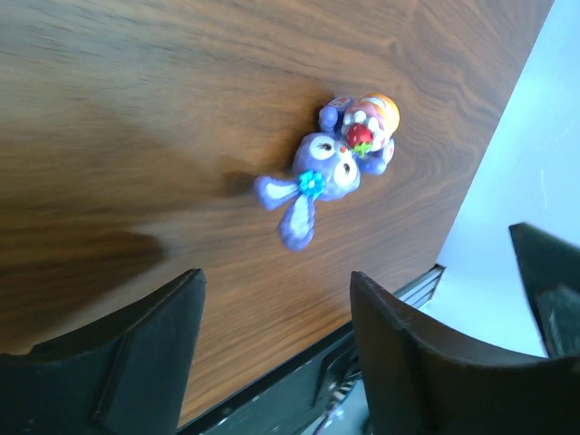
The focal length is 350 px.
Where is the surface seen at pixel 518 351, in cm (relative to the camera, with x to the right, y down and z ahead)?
(38.3, 22.4, 59.9)

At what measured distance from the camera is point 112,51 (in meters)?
0.105

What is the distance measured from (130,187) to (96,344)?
0.069 meters

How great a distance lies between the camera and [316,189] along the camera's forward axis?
0.168 meters

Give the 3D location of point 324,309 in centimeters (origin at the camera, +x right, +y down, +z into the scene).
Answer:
(2.6, 8.1, 32.0)

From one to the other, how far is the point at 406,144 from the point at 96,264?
253 millimetres

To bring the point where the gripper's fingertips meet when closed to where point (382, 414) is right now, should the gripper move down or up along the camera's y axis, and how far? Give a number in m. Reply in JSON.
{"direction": "down", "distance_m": 0.029}

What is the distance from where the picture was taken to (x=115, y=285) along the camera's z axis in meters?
0.140

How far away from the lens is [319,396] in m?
0.393

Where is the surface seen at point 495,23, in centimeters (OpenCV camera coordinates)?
(19.5, -19.3, 34.2)

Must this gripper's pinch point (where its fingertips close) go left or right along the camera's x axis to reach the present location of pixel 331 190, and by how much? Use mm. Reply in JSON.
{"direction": "right", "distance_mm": 25}

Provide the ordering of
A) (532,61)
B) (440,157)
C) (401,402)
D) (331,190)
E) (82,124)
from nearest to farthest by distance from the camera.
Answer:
1. (401,402)
2. (82,124)
3. (331,190)
4. (440,157)
5. (532,61)

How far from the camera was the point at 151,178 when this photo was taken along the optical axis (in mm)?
133

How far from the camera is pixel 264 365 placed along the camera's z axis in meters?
0.274

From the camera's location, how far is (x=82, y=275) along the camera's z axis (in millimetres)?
128

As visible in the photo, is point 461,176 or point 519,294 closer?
point 461,176

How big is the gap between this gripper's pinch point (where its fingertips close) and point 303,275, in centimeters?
11.2

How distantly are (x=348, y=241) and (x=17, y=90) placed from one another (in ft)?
0.789

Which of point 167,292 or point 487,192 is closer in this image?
point 167,292

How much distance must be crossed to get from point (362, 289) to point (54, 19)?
0.394 feet

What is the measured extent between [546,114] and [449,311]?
0.370m

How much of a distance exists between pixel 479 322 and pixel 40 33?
711 mm

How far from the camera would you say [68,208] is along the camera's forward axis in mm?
114

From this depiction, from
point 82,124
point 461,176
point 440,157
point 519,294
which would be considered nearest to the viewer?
point 82,124

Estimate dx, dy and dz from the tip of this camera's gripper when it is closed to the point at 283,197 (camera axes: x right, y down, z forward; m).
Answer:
(0.002, -0.035, 0.014)

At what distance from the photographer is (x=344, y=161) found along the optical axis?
172 mm

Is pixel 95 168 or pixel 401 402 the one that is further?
pixel 95 168
